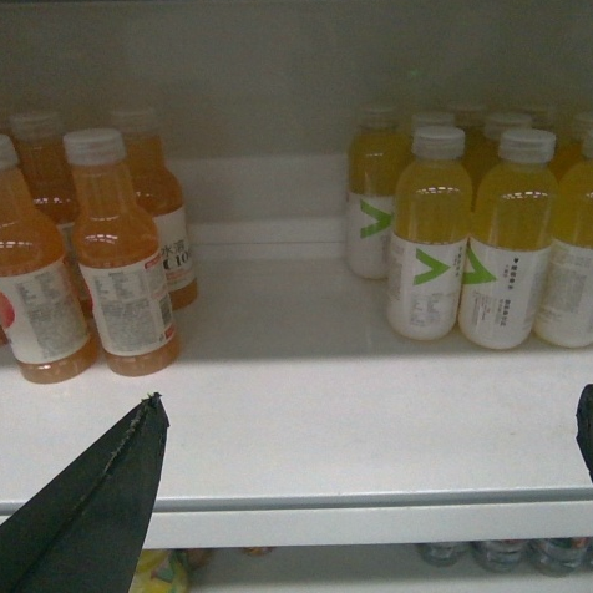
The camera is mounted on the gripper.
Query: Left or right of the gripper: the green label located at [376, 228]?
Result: right
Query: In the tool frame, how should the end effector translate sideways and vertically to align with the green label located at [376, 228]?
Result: right: 0.043 m, down: 0.114 m
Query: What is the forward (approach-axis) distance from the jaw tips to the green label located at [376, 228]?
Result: ~0.381 m
